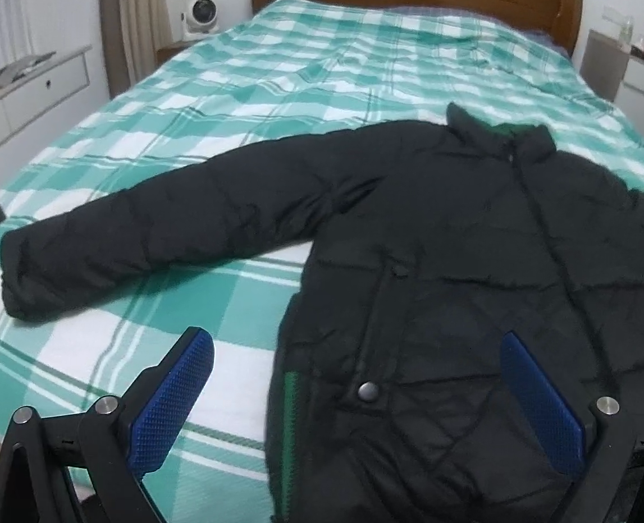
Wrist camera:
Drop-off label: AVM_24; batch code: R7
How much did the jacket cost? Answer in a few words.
Can't tell from the photo.
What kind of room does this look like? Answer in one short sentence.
It looks like a bedroom.
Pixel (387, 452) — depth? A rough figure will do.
Approx. 19 cm.
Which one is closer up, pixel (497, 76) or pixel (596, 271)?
Pixel (596, 271).
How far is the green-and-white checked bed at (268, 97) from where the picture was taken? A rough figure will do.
Approx. 67 cm.
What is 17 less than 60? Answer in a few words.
43
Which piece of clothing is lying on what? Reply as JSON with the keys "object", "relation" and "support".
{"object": "black jacket", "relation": "on", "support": "bed"}
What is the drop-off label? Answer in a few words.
AVM_24
